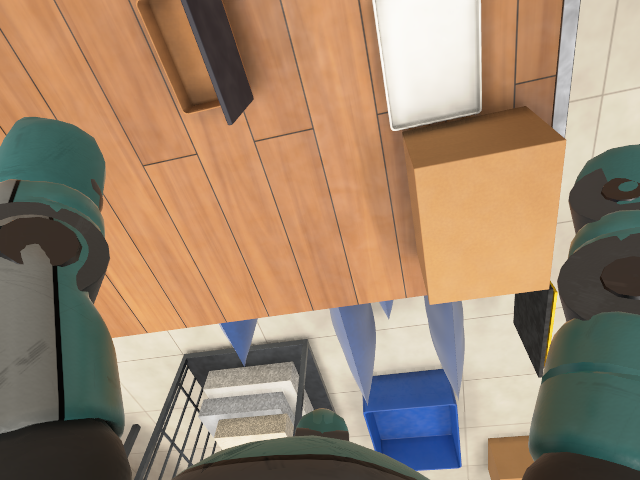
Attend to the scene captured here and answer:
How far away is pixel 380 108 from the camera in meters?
0.725

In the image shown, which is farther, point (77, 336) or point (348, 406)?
point (348, 406)

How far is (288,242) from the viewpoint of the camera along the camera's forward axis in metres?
0.911

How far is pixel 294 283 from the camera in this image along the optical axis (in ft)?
3.228

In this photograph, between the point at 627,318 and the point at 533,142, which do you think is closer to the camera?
the point at 627,318

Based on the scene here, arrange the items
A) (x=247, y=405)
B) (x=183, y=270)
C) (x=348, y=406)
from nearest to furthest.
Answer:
(x=183, y=270) → (x=247, y=405) → (x=348, y=406)

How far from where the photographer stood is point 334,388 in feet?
9.256

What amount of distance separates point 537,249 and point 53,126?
2.452ft

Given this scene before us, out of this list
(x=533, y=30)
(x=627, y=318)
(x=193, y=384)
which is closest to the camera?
(x=627, y=318)

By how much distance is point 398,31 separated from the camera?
25.49 inches

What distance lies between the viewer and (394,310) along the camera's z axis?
234.5 centimetres

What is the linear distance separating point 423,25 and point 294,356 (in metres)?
2.215

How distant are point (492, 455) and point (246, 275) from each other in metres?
2.956

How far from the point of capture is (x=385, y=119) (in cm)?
73.6

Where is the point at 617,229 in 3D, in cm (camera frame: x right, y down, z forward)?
(5.7, -0.2, 7.6)

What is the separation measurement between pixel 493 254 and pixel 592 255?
68.2 centimetres

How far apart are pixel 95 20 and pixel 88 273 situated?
2.539ft

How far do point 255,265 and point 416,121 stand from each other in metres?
0.488

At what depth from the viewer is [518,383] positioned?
8.813ft

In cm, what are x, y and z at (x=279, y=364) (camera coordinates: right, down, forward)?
(-25.8, 79.4, 254.5)

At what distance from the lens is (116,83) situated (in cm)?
72.2

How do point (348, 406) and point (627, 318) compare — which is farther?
point (348, 406)

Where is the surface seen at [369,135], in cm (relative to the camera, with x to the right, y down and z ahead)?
(9.4, -19.8, 75.5)
